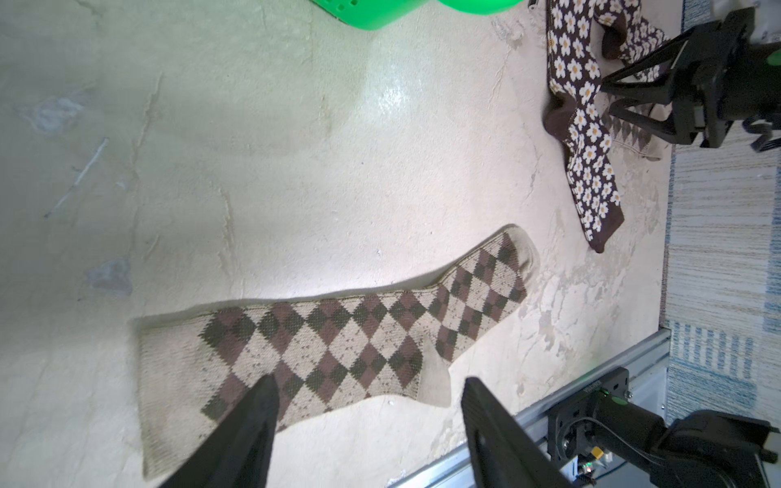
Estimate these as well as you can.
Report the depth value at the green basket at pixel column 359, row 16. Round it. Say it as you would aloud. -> sixteen centimetres
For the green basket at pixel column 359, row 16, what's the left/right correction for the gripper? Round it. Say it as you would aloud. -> left by one centimetre
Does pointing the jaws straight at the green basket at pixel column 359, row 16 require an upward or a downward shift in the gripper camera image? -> up
